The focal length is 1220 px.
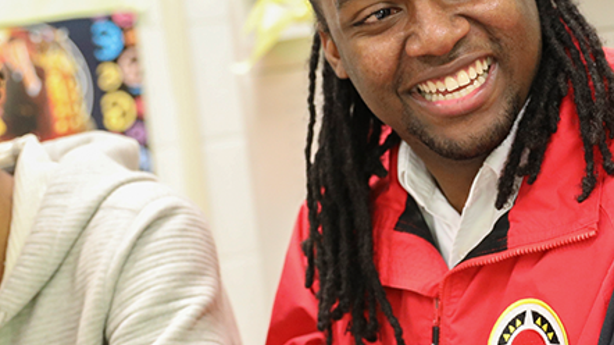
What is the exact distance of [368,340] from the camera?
128cm

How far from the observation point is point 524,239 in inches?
45.6

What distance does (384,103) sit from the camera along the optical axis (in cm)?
122

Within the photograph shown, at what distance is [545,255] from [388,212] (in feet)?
0.72

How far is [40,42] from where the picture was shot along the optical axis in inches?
105

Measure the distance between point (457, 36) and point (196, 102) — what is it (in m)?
1.61

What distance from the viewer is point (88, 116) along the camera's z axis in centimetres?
269

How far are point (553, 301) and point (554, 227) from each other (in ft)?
0.23

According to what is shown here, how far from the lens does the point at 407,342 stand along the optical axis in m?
1.25

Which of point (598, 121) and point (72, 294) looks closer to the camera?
point (598, 121)

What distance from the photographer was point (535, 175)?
3.88 feet

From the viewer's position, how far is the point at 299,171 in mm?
2649

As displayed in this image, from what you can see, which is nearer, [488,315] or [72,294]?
[488,315]

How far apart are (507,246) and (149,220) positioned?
1.41 feet

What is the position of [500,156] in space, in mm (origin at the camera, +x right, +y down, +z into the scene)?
(194, -15, 1218)

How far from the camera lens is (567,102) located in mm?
1221

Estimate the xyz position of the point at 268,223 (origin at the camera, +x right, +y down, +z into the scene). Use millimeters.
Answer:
(-80, 108, 2682)

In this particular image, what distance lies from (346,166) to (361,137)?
4 cm

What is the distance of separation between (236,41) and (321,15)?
1.39 metres

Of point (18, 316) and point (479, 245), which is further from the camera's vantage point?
point (18, 316)

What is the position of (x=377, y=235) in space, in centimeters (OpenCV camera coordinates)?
(8, 7, 131)
